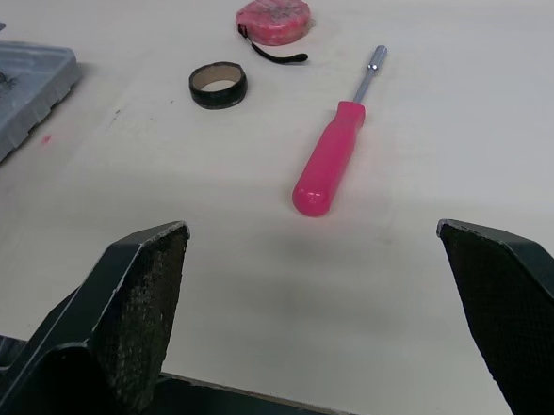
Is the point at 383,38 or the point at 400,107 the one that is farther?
the point at 383,38

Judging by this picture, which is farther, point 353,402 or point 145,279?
point 353,402

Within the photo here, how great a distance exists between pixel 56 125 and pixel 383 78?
0.244 m

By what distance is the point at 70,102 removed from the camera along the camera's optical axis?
28.3 cm

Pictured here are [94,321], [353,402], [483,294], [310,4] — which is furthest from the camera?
[310,4]

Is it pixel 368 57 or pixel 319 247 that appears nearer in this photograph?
pixel 319 247

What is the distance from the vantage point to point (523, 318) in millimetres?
66

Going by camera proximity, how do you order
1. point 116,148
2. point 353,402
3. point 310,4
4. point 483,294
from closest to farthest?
1. point 483,294
2. point 353,402
3. point 116,148
4. point 310,4

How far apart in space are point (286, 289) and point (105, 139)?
0.169 meters

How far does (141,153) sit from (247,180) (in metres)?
0.076

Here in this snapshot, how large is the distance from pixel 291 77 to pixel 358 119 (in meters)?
0.083

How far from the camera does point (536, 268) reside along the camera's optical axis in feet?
0.218

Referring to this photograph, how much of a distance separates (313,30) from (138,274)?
0.325 m

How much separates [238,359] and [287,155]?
0.129 metres

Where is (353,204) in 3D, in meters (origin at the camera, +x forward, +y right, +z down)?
(0.210, 0.043, -0.002)

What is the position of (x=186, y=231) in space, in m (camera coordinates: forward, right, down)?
(0.103, -0.025, 0.007)

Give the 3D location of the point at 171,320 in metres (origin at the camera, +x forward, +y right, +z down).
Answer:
(0.087, -0.025, 0.027)

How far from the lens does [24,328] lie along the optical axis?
0.174m

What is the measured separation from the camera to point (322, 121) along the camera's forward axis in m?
0.257

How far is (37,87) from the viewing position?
0.857 feet

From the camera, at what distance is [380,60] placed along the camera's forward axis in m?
0.291

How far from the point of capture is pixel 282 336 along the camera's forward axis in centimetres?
16.2

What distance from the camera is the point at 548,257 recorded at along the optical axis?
0.229 feet
